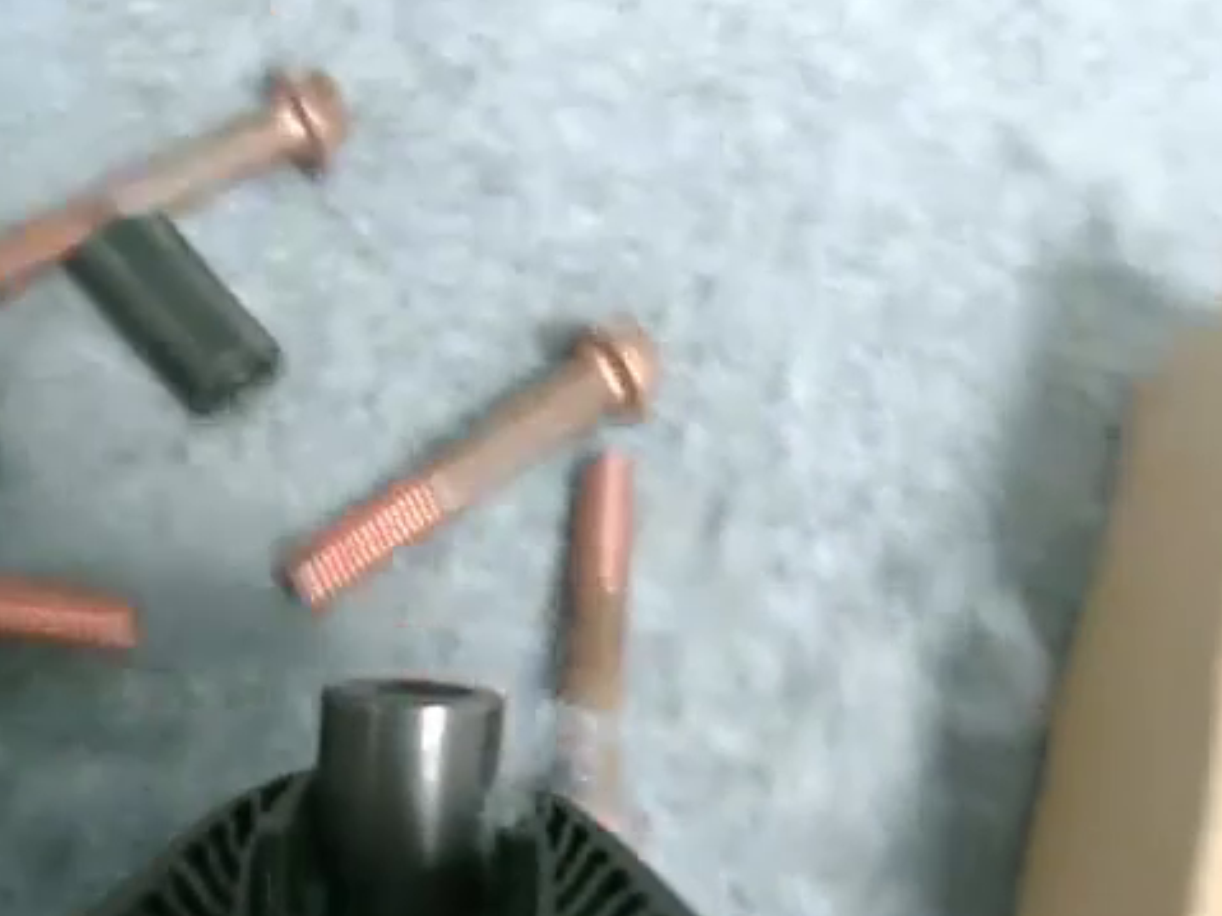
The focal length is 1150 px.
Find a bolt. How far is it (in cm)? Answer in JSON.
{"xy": [470, 463], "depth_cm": 18.4}
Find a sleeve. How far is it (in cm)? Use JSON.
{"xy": [406, 741], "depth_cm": 10.6}
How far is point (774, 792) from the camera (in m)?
0.183
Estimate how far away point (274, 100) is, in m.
0.201
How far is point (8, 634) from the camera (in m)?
0.165
